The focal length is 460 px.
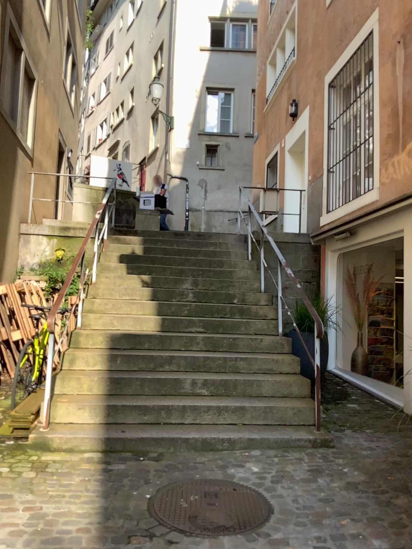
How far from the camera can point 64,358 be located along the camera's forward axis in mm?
4516

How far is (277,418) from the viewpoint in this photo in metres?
3.93

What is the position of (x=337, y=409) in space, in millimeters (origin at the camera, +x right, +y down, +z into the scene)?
(1322, 1391, 4633)

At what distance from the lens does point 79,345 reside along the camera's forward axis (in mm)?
4773

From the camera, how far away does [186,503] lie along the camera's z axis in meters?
2.67

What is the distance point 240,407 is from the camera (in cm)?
403

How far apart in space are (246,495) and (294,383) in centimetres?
170

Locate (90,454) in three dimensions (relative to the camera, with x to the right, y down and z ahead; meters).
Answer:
(-0.85, 1.32, 3.30)

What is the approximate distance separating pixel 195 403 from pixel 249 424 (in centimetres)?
50

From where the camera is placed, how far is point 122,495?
2744 millimetres

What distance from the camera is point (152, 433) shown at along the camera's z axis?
3621mm

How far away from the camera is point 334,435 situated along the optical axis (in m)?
3.88

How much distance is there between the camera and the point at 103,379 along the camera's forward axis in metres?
4.21

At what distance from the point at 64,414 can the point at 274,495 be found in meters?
1.87

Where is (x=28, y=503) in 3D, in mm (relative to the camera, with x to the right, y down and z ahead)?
(-1021, 1318, 2598)
